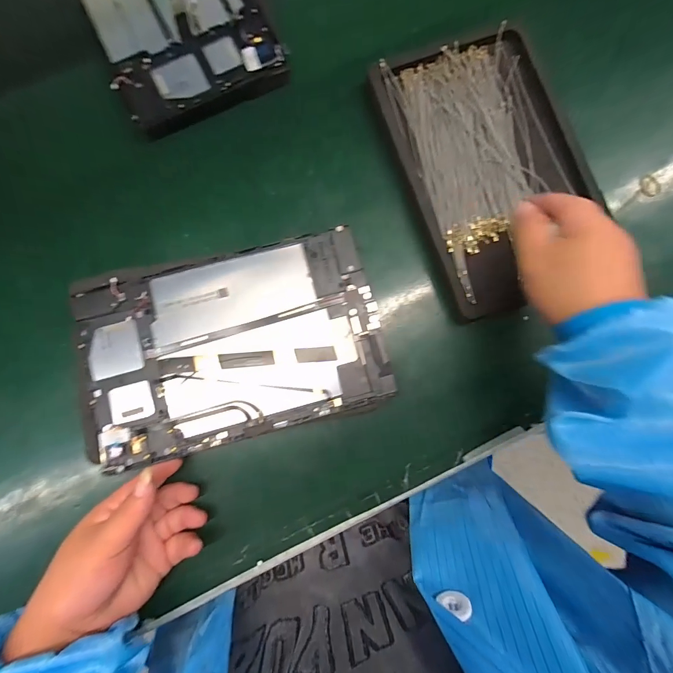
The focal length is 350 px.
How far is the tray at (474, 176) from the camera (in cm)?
31.3
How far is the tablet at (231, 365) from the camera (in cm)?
28.5
